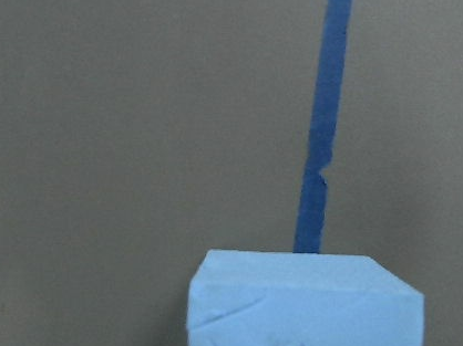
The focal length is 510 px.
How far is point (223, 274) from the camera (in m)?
0.136
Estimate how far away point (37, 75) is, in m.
0.203
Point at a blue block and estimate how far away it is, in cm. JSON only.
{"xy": [269, 314], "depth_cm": 12.5}
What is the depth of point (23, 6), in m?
0.206
